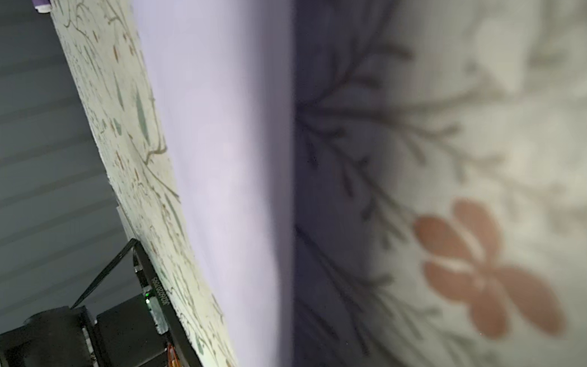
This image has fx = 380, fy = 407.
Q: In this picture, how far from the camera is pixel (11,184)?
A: 54.4 cm.
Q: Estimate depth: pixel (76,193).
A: 60.2 cm.
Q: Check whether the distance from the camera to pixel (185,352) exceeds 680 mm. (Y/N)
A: N.
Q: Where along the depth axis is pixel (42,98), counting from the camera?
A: 52.7 cm.
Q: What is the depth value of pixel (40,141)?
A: 54.5 cm.
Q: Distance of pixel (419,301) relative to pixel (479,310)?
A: 0.8 cm.
